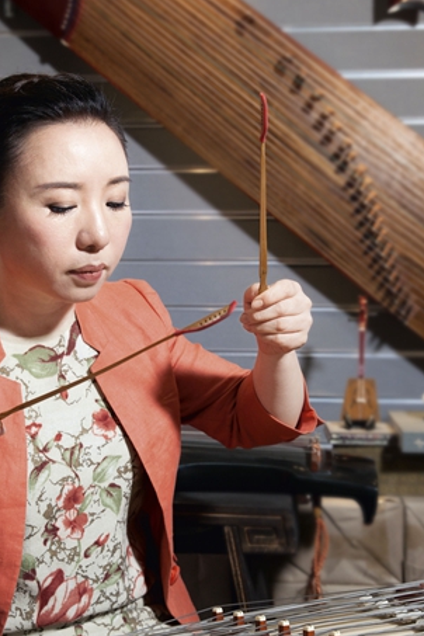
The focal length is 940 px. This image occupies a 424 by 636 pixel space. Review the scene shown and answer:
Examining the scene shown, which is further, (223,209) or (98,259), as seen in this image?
(223,209)

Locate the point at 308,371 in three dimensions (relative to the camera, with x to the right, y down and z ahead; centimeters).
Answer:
(32, 18, 318)

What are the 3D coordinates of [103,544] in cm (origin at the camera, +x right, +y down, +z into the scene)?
(-16, 32, 133)

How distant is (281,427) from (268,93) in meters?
1.73

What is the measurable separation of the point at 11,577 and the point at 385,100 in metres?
2.33

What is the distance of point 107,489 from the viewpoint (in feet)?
4.42

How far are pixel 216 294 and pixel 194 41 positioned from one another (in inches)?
33.3

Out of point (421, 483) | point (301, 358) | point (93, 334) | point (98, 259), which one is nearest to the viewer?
point (98, 259)

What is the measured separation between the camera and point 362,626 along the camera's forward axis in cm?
110

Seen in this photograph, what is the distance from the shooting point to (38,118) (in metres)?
1.21

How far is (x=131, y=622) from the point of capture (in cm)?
136

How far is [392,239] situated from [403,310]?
0.23m

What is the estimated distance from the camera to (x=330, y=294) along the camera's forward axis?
3138 millimetres

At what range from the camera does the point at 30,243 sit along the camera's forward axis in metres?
1.18

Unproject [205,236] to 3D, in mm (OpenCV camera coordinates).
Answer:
(-22, -277, 3200)

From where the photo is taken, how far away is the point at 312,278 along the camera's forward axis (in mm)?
3133

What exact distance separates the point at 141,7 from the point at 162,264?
84 cm

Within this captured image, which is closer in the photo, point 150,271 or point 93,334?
point 93,334

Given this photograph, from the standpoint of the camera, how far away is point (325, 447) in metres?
1.95

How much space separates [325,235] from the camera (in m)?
2.87

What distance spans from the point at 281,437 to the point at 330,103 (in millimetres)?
1710

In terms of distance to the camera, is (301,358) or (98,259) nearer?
(98,259)

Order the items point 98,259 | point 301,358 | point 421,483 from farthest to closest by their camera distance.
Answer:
point 301,358 > point 421,483 > point 98,259
